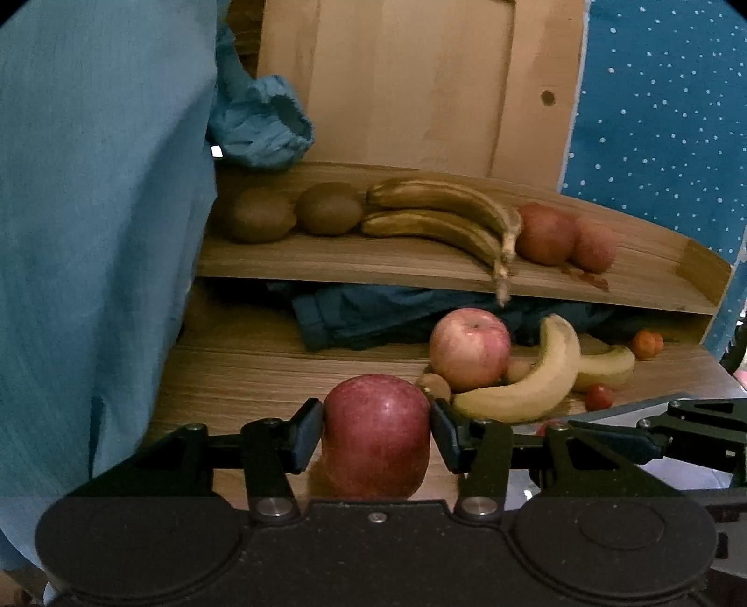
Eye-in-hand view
Moving the yellow banana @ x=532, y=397 over to the small brown kiwi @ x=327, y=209 requires a horizontal shift in the frame to the left.
For the red apple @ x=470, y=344 to get to the small brown kiwi, it must be dragged across the image to the left.
Horizontal move in the image needed to bring the red apple to the wooden board @ x=239, y=371: left.
